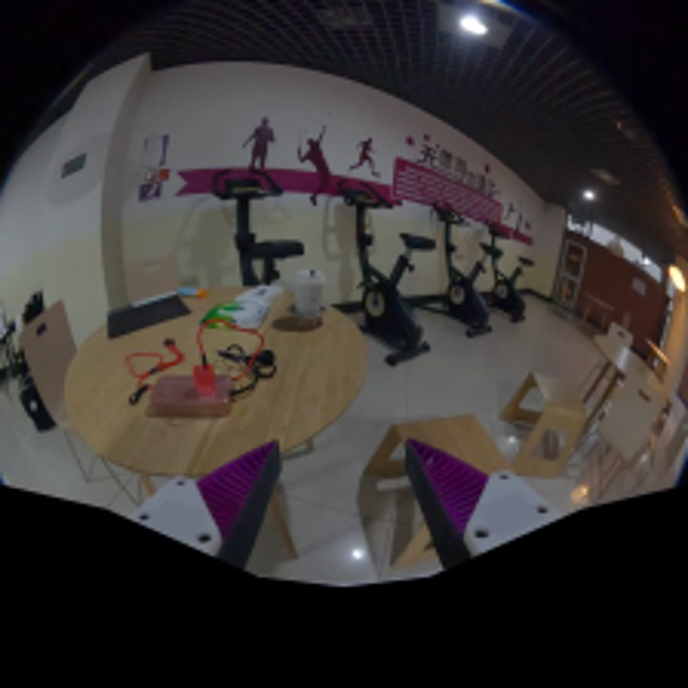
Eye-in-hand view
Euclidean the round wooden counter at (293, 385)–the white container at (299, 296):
0.30 m
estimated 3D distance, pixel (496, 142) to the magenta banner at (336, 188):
2.83 m
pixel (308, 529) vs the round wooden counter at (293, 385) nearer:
the round wooden counter at (293, 385)
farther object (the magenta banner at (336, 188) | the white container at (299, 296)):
the magenta banner
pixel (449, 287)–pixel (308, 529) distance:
3.03 m
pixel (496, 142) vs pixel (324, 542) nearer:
pixel (324, 542)
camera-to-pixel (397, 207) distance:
2.74 m
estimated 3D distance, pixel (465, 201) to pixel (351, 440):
3.63 m
